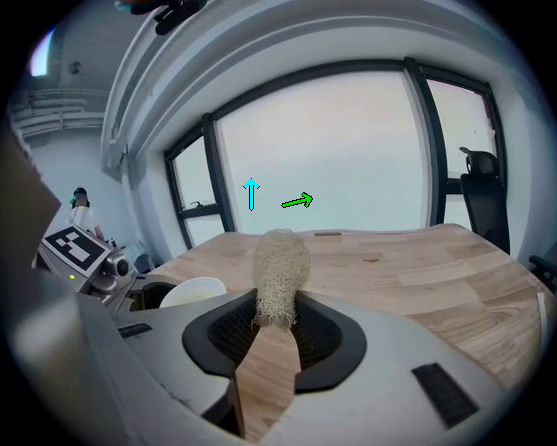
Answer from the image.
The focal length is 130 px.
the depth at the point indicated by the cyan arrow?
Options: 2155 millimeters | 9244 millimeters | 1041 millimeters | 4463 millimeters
1041 millimeters
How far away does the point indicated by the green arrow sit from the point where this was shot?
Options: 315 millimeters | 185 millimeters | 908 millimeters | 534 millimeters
908 millimeters
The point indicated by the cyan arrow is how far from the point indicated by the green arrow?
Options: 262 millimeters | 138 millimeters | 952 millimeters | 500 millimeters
500 millimeters
